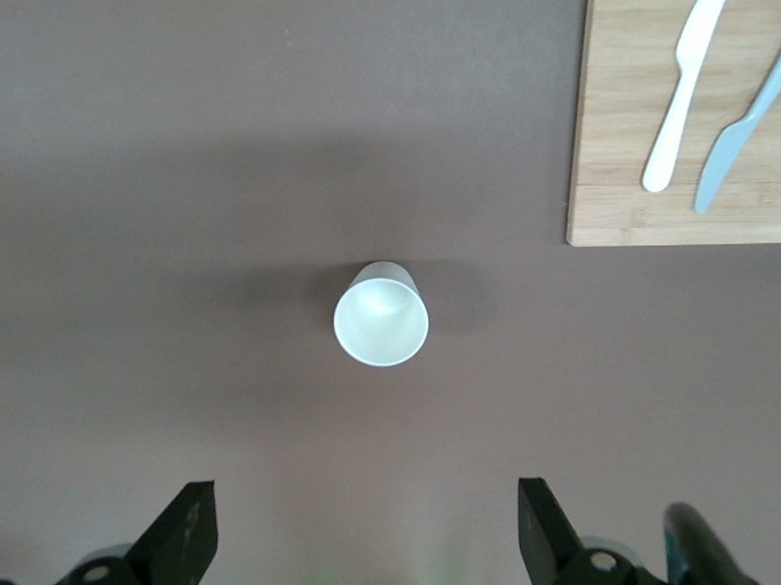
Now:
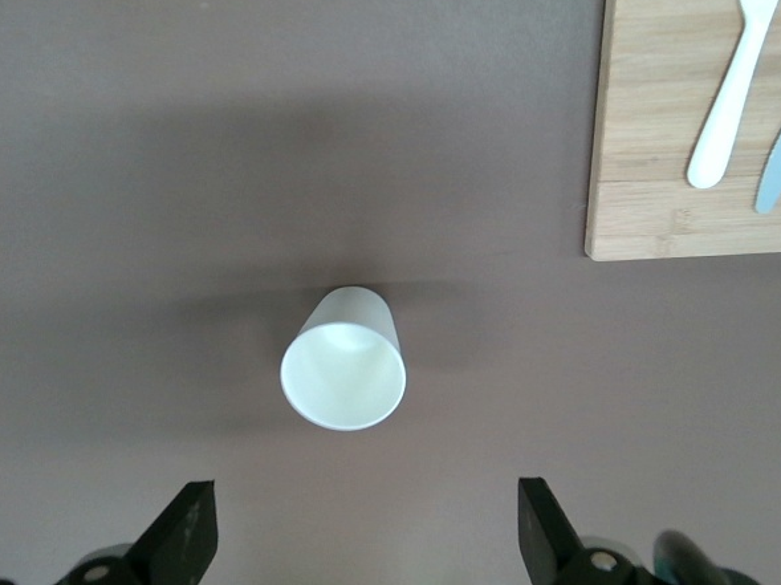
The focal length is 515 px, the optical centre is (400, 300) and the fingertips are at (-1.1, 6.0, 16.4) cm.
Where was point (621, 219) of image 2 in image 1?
[593, 214]
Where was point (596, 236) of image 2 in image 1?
[574, 227]
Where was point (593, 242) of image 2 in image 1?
[572, 231]
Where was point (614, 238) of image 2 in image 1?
[588, 228]
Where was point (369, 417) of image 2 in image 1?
[396, 356]
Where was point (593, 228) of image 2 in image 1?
[572, 221]
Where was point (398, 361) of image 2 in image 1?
[422, 312]
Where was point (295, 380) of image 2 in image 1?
[342, 325]
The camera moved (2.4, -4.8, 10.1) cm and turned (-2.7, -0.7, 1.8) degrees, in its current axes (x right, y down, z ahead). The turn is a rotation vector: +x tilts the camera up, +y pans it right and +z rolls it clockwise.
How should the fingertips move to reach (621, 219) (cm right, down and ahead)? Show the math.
In image 1: (593, 214)
Lens distortion: small
With the camera's turn undone = (593, 214) rotated by (2.7, 0.7, -1.8) degrees = (599, 182)
Disparity in y = 182 - 219 = -37 px
Pixels from centre = 182 - 300 = -118 px
Depth = (focal length · move down - pixels from centre · move ahead) / disparity = (515 · (-4.8) - (-118) · 10.1) / (-37) = (-2472 - (-1191.8)) / (-37) = -1280.2 / (-37) = 34.6 cm
Right of the camera = (x - centre x) · depth / focal length = (621 - 400) · 34.6 / 515 = 14.8 cm
Down from the camera = (y - centre y) · depth / focal length = (219 - 300) · 34.6 / 515 = -5.4 cm
From the fingertips = (right, down, depth) - fingertips = (14.8, -5.4, 34.6) - (-1.1, 6.0, 16.4) = (15.9, -11.4, 18.2) cm
Between the fingers? no
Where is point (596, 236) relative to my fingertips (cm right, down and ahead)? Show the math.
In image 1: (574, 227)
Lens distortion: small
With the camera's turn undone = (574, 227) rotated by (2.7, 0.7, -1.8) degrees = (580, 196)
Disparity in y = 196 - 236 = -40 px
Pixels from centre = 196 - 300 = -104 px
Depth = (focal length · move down - pixels from centre · move ahead) / disparity = (515 · (-4.8) - (-104) · 10.1) / (-40) = (-2472 - (-1050.4)) / (-40) = -1421.6 / (-40) = 35.5 cm
Right of the camera = (x - centre x) · depth / focal length = (596 - 400) · 35.5 / 515 = 13.5 cm
Down from the camera = (y - centre y) · depth / focal length = (236 - 300) · 35.5 / 515 = -4.4 cm
From the fingertips = (right, down, depth) - fingertips = (13.5, -4.4, 35.5) - (-1.1, 6.0, 16.4) = (14.6, -10.4, 19.1) cm
Between the fingers? no
